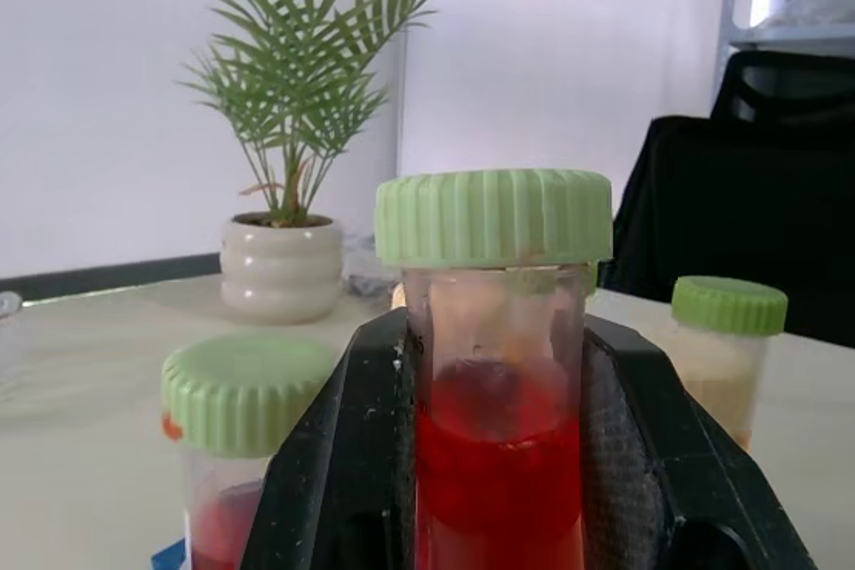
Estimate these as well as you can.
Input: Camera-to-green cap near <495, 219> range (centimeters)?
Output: 7
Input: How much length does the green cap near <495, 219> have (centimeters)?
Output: 3
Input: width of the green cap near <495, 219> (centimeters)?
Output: 1
